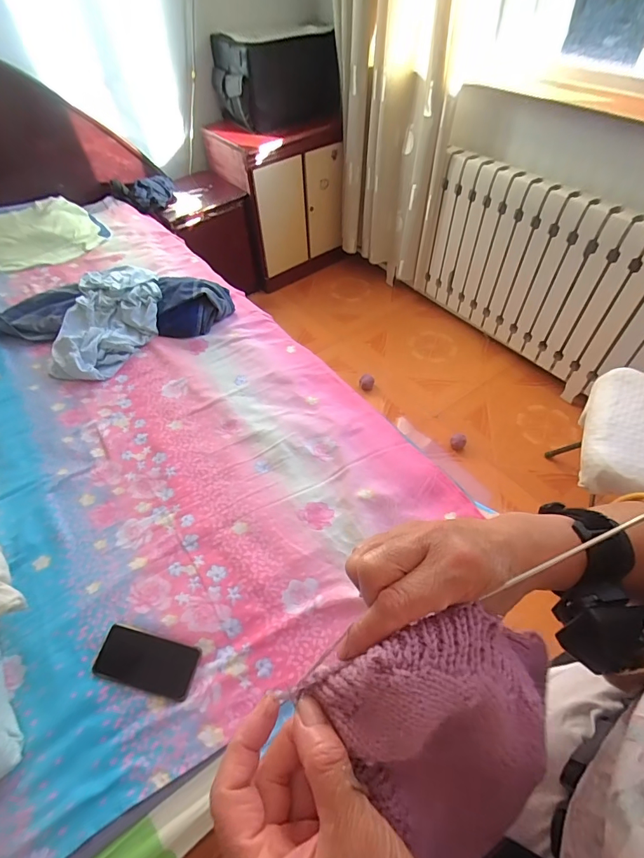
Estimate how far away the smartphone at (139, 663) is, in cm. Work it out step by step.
Opposite edges: (101, 647), (193, 677)
Actual size across the line of sight ~ 15.7 cm
Apparent size = sqrt((193 - 101)**2 + (677 - 647)**2) = 97 px
Focal length ~ 420 px
Depth = focal length * actual size / apparent size = 420 * 15.7 / 97 = 68.0 cm
